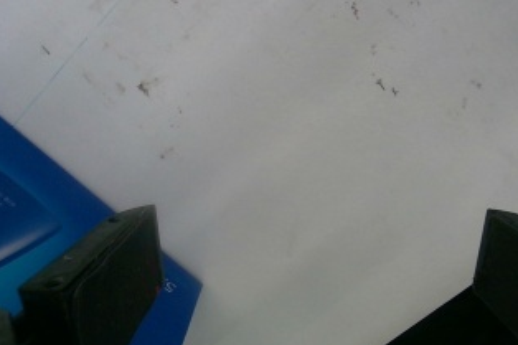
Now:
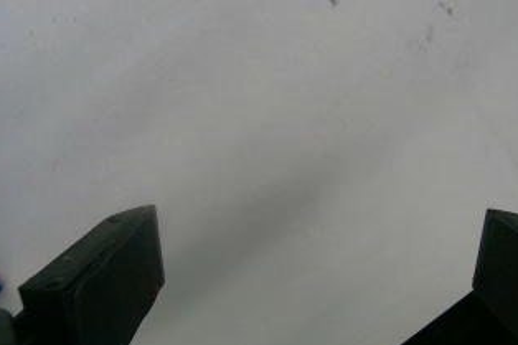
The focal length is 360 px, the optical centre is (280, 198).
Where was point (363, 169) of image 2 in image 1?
[417, 197]
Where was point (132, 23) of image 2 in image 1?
[264, 125]
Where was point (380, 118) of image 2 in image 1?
[428, 163]
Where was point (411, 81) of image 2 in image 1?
[450, 136]
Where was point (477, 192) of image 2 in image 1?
[499, 204]
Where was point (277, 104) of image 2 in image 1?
[358, 163]
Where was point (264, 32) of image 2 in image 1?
[348, 118]
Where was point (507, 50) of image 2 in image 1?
out of view
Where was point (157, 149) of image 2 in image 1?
[283, 198]
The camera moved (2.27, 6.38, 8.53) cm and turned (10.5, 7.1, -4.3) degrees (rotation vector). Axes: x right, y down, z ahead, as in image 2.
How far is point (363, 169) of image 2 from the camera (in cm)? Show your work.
In image 1: (417, 197)
Lens distortion: small
With the camera's turn undone = (417, 197) rotated by (-10.5, -7.1, 4.3) degrees = (367, 271)
Disparity in y = 271 − 169 = 102 px
Pixels from centre = 271 − 198 = 73 px
Depth = (focal length × move down − pixels from centre × move ahead) ÷ disparity = (360 × 6.38 − 73 × 8.53) ÷ 102 = (2296.8 − 622.69) ÷ 102 = 1674.11 ÷ 102 = 16.4 cm
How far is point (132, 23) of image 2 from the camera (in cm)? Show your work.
In image 1: (264, 125)
Lens distortion: small
With the camera's turn undone = (264, 125) rotated by (-10.5, -7.1, 4.3) degrees = (223, 189)
Disparity in y = 189 − 23 = 166 px
Pixels from centre = 189 − 198 = -9 px
Depth = (focal length × move down − pixels from centre × move ahead) ÷ disparity = (360 × 6.38 − (-9) × 8.53) ÷ 166 = (2296.8 − (-76.77)) ÷ 166 = 2373.57 ÷ 166 = 14.3 cm
